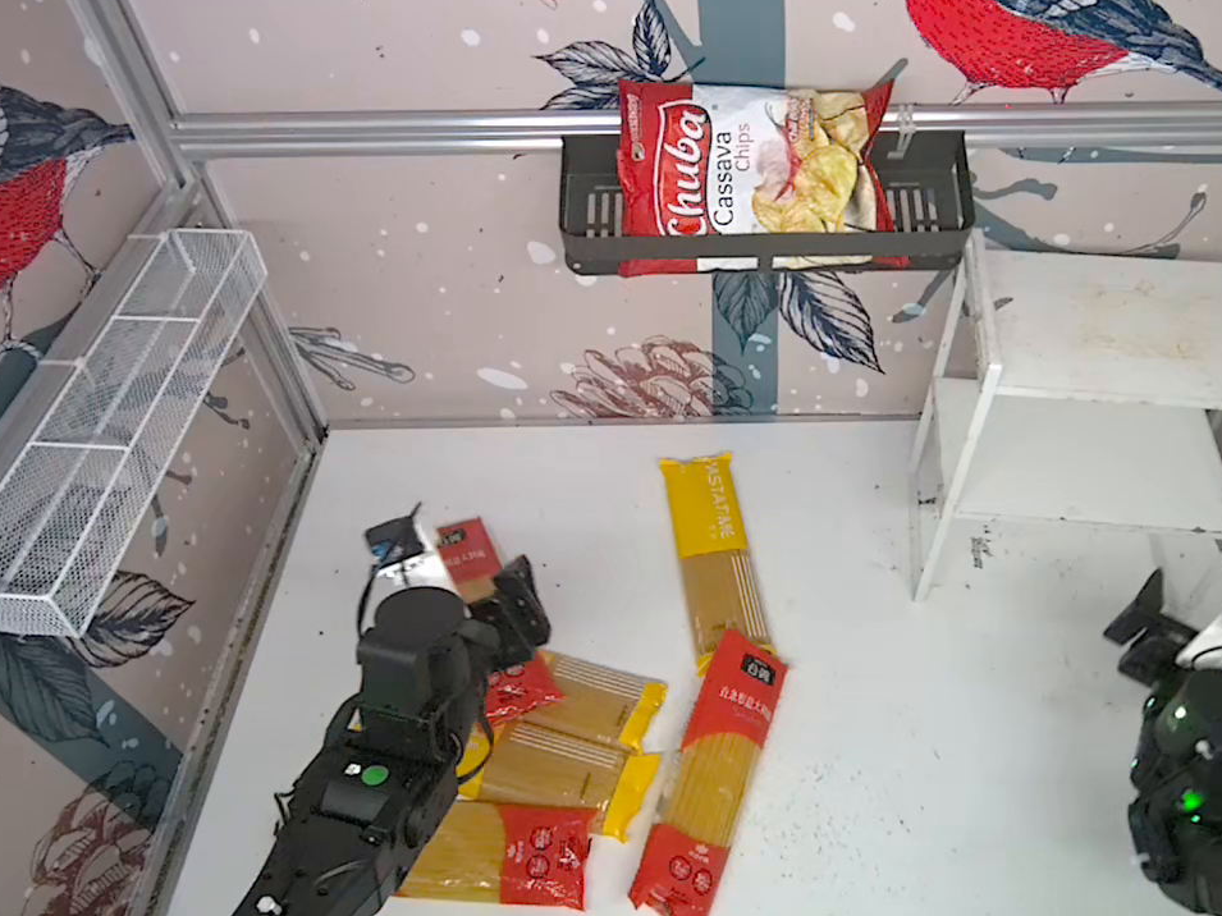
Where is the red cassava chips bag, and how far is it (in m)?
(727, 173), 0.887 m
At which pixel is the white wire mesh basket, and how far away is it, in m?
(40, 548), 0.717 m
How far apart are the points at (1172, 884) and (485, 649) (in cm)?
53.1
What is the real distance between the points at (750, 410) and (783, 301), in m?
0.177
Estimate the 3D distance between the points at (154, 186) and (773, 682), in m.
0.820
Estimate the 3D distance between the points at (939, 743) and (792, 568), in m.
0.258
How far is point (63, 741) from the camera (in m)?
0.815
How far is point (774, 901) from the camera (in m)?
0.846
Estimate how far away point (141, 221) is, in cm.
92.4
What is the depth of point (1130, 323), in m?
0.855
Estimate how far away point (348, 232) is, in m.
1.065
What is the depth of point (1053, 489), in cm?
95.2
